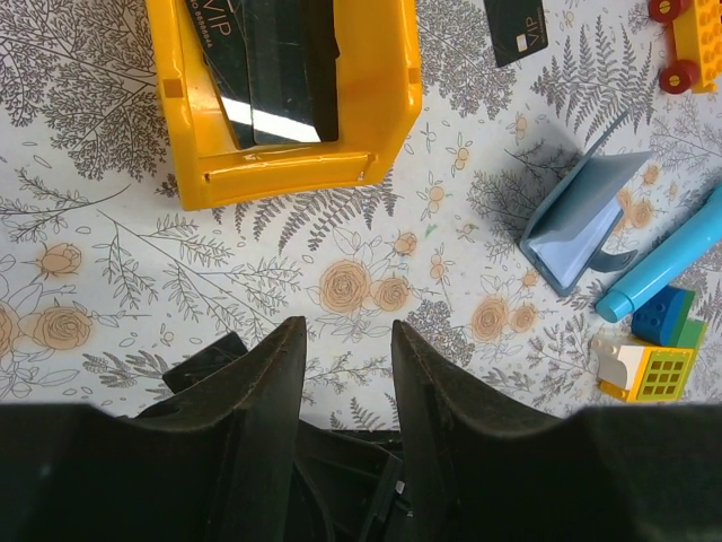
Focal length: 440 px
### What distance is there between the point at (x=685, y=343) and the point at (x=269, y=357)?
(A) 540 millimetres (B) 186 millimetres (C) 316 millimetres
(A) 540 millimetres

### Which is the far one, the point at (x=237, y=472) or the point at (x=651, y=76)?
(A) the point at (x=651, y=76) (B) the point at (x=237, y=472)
(A) the point at (x=651, y=76)

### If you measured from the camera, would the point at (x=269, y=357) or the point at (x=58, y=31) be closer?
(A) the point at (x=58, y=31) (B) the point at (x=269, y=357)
(B) the point at (x=269, y=357)

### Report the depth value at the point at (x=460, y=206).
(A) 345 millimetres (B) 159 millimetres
(A) 345 millimetres

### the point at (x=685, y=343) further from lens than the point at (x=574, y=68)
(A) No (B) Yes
(B) Yes

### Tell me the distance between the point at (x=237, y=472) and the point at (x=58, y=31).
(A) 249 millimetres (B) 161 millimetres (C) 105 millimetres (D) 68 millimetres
(A) 249 millimetres

